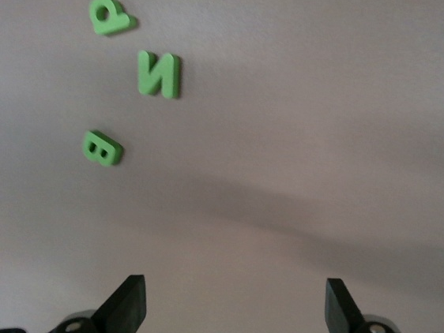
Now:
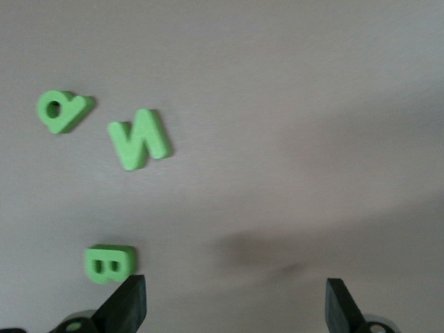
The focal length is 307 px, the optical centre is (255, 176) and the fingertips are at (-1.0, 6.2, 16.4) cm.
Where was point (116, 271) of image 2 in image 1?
[103, 158]
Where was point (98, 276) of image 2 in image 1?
[89, 154]
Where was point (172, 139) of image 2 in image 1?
[182, 87]
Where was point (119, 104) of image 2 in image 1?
[154, 36]
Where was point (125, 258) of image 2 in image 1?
[113, 152]
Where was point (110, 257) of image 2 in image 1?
[103, 146]
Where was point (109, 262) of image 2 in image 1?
[101, 149]
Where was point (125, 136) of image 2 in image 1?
[148, 66]
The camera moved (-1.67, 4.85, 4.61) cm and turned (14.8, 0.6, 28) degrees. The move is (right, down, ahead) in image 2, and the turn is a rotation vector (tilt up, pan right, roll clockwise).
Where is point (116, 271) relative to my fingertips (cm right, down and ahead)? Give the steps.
In image 1: (103, 158)
Lens distortion: small
With the camera's turn undone = (103, 158) rotated by (-14.8, -0.6, -28) degrees = (121, 315)
Disparity in y = 315 - 271 = 44 px
Pixels from centre = 315 - 176 = 139 px
Depth = (focal length * move down - pixels from centre * move ahead) / disparity = (307 * 4.85 - 139 * 4.61) / 44 = (1488.95 - 640.79) / 44 = 848.16 / 44 = 19.3 cm
Right of the camera = (x - centre x) * depth / focal length = (116 - 255) * 19.3 / 307 = -8.7 cm
Down from the camera = (y - centre y) * depth / focal length = (271 - 176) * 19.3 / 307 = 6.0 cm
Offset = (right, down, depth) - fingertips = (-8.7, 6.0, 19.3) - (-1.0, 6.2, 16.4) = (-7.7, -0.2, 2.9) cm
Between the fingers? no
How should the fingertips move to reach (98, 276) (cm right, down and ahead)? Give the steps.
In image 1: (89, 154)
Lens distortion: small
With the camera's turn undone = (89, 154) rotated by (-14.8, -0.6, -28) degrees = (106, 318)
Disparity in y = 318 - 276 = 42 px
Pixels from centre = 318 - 176 = 142 px
Depth = (focal length * move down - pixels from centre * move ahead) / disparity = (307 * 4.85 - 142 * 4.61) / 42 = (1488.95 - 654.62) / 42 = 834.33 / 42 = 19.9 cm
Right of the camera = (x - centre x) * depth / focal length = (98 - 255) * 19.9 / 307 = -10.2 cm
Down from the camera = (y - centre y) * depth / focal length = (276 - 176) * 19.9 / 307 = 6.5 cm
Offset = (right, down, depth) - fingertips = (-10.2, 6.5, 19.9) - (-1.0, 6.2, 16.4) = (-9.2, 0.3, 3.5) cm
Between the fingers? no
